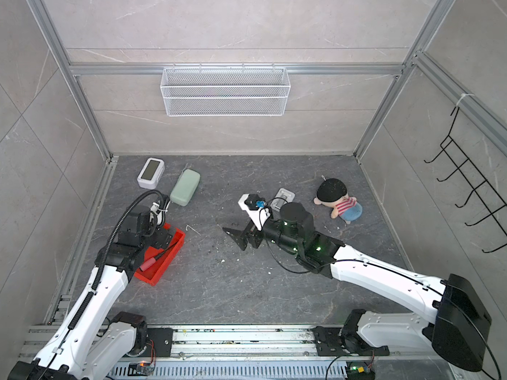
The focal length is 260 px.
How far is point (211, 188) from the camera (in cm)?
111.3
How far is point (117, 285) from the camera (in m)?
0.515
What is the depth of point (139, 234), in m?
0.599
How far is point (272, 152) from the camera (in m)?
1.268
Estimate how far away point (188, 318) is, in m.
0.794
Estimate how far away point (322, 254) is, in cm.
56.8
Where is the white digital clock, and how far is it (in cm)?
(152, 171), 111.6 cm
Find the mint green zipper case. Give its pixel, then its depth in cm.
(182, 194), 104.7 cm
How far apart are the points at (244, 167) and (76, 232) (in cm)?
73.9
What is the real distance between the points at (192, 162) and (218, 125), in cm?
20.6
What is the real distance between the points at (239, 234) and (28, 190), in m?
0.626
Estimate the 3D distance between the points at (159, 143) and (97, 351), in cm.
86.4
